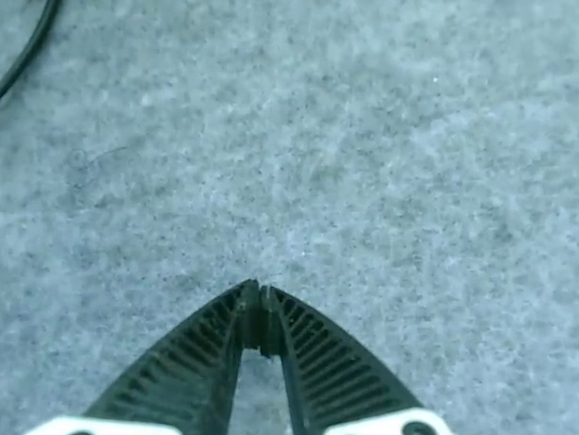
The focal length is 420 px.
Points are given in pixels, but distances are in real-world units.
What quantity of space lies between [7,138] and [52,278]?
0.051m

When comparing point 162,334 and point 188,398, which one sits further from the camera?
point 162,334

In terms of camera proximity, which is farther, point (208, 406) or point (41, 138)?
point (41, 138)

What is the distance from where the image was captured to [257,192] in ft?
0.445

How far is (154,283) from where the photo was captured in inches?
5.33

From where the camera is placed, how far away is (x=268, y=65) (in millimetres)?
141

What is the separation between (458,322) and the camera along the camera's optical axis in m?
0.123

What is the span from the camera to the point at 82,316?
136 mm

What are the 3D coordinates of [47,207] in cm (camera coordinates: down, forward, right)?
(-0.3, 14.2, -8.0)

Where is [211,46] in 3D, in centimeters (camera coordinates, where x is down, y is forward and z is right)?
(-5.7, 14.3, -2.6)

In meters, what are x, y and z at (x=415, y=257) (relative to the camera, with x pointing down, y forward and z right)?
(0.012, 0.127, 0.038)

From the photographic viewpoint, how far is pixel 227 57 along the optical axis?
0.142 meters

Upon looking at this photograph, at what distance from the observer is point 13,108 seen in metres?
0.148

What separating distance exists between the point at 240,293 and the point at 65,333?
6.3 centimetres

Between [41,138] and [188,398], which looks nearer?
[188,398]

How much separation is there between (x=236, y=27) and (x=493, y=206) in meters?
0.101

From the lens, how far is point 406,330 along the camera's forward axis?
125mm

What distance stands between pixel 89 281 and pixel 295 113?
0.085 metres

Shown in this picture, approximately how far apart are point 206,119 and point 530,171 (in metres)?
0.102

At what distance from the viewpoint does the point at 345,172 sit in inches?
5.24

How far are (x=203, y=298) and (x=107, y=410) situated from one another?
58mm
